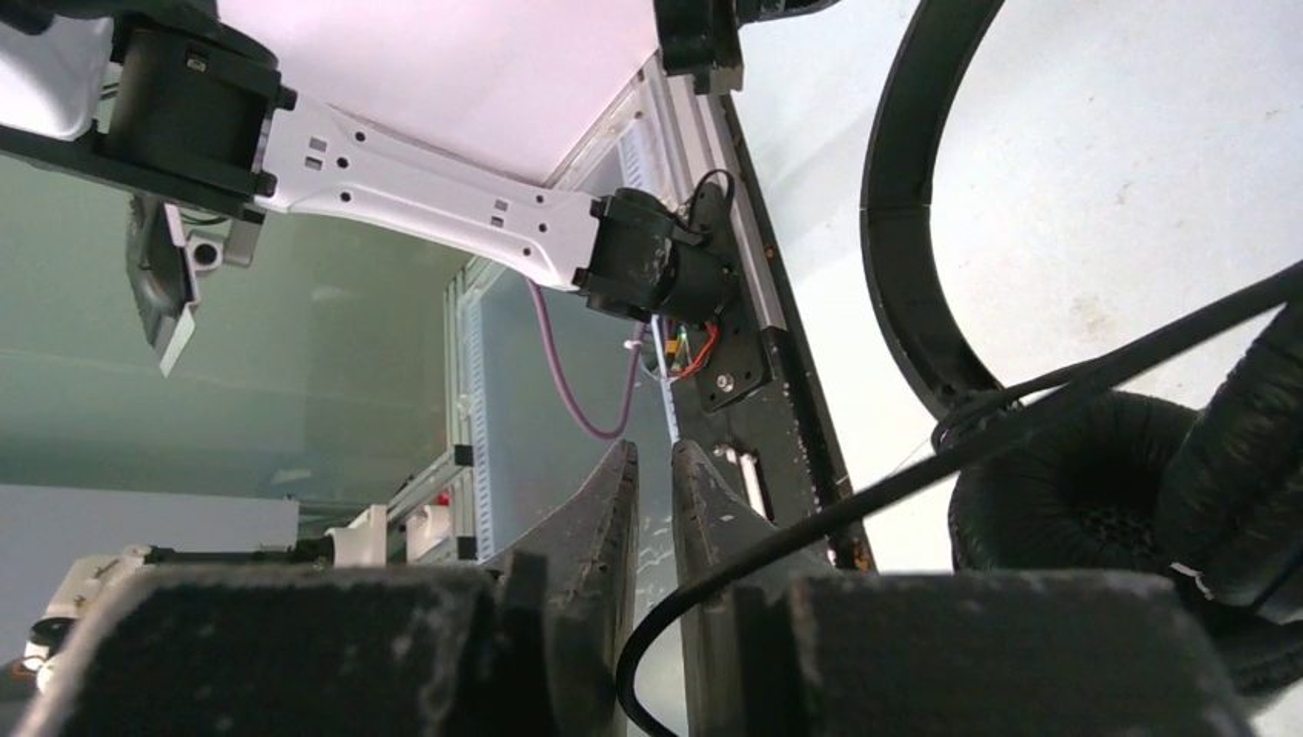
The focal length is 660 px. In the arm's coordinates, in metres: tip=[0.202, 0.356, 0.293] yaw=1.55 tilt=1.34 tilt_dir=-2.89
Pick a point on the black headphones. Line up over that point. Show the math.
Black headphones: pixel (1060, 513)
Where the gripper would land: (1102, 524)
Offset right in the picture ≈ 0.056 m, after correcting for the viewing angle (in raw pixels, the point is left of the landing spot)
Offset up in the picture ≈ -0.015 m
Picture right, in the arm's axes = (cos(yaw), sin(yaw)) = (cos(1.55), sin(1.55)) = (0.021, 1.000)
Picture up, in the arm's axes = (-sin(yaw), cos(yaw)) = (-1.000, 0.021)
Move = offset right · picture right + offset up · picture up = 0.056 · (0.021, 1.000) + (-0.015) · (-1.000, 0.021) = (0.016, 0.056) m
Target = tip + move = (0.202, 0.356) + (0.016, 0.056) = (0.218, 0.412) m
Length of the move = √(0.016² + 0.056²) = 0.058 m
Lined up to begin with (within 0.02 m)? 0.058 ≥ 0.02, so no
